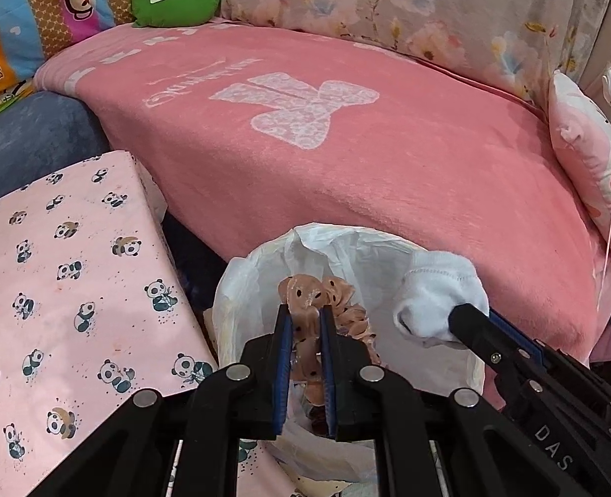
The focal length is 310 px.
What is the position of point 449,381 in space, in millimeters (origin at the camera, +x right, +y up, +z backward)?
(146, -137, -268)

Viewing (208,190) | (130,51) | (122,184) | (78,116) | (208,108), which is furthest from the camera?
(130,51)

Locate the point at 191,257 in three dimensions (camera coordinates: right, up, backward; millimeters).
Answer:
(-226, -19, -578)

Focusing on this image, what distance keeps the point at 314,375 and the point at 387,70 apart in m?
0.713

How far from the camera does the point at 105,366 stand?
20.7cm

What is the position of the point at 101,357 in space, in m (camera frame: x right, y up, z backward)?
(-0.177, -0.097, -0.212)

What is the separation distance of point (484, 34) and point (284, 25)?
2.170ft

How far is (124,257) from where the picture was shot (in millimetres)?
280

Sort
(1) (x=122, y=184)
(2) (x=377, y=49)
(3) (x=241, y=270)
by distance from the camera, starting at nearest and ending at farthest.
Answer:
(3) (x=241, y=270), (1) (x=122, y=184), (2) (x=377, y=49)

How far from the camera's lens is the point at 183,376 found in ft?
0.715

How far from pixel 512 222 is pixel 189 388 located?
1.337ft

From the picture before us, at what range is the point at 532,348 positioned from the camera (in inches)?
4.78

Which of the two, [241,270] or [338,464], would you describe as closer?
[338,464]

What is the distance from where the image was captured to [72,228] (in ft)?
0.956

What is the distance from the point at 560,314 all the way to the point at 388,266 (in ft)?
0.765

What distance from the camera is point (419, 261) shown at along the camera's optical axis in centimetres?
15.3

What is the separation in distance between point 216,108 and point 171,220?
10.29 inches

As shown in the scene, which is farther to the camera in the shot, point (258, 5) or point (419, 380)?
point (258, 5)

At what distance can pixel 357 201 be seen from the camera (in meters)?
0.332

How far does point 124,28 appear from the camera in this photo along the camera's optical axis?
743 mm

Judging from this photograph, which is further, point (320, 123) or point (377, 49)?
point (377, 49)

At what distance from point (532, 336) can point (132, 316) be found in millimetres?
449

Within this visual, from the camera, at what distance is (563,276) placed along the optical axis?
0.290 meters
